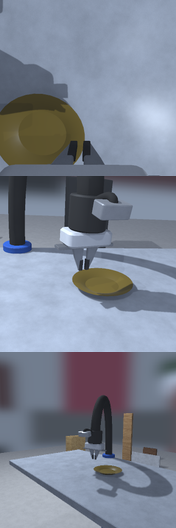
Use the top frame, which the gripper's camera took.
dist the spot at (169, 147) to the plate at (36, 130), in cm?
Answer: 23.9 centimeters.
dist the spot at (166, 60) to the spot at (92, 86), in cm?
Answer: 12.8 centimeters.
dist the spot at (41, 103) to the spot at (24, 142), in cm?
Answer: 8.1 centimeters.
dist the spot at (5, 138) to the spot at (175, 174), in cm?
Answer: 31.3 centimeters.
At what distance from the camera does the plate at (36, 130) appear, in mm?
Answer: 194 millimeters.
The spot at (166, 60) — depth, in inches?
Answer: 7.3 inches.
